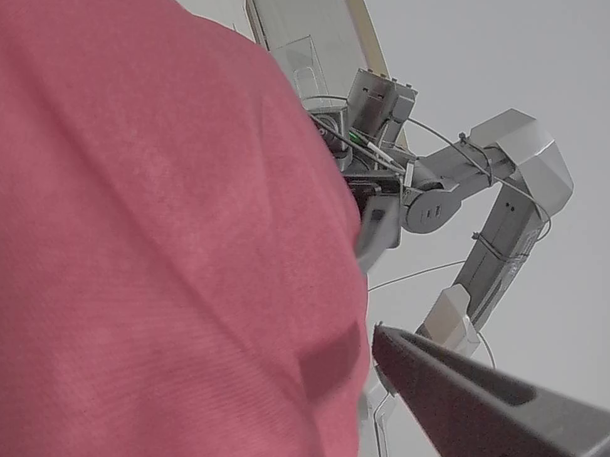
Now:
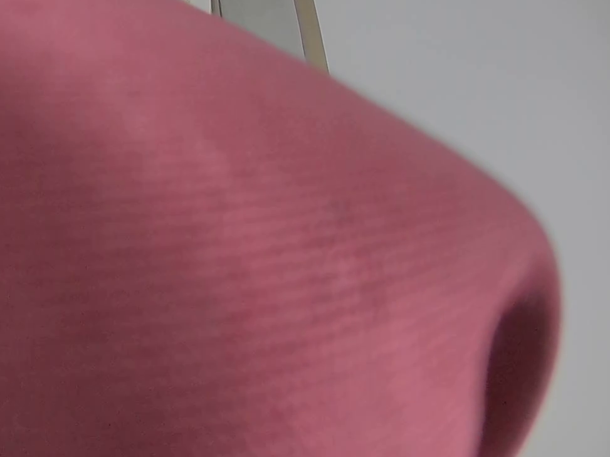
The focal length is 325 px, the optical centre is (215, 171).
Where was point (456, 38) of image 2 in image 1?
out of view
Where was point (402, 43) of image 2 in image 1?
out of view
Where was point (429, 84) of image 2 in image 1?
out of view
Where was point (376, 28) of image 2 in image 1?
out of view
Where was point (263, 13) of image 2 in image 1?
out of view
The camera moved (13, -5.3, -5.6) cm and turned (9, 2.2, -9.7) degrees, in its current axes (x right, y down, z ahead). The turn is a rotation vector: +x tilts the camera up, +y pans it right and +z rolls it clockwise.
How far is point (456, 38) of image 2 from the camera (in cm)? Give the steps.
Match in image 1: out of view, so can't triangulate
Depth by eye ≈ 117.3 cm
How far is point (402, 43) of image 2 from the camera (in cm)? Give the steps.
Match in image 1: out of view, so can't triangulate
Depth by eye ≈ 122.4 cm
